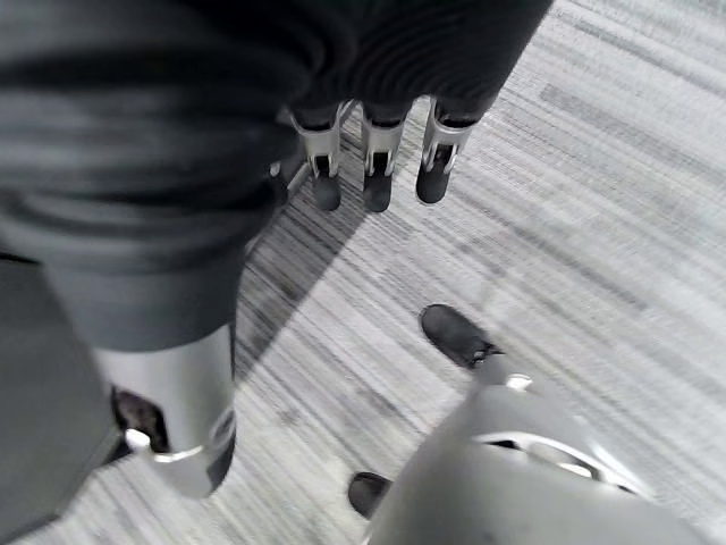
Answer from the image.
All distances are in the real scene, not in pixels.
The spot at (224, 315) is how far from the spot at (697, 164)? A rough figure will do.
69 cm
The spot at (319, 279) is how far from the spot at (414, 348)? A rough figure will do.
20 cm
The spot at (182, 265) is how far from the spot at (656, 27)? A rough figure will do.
78 cm
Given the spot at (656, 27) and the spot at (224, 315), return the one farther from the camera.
the spot at (656, 27)
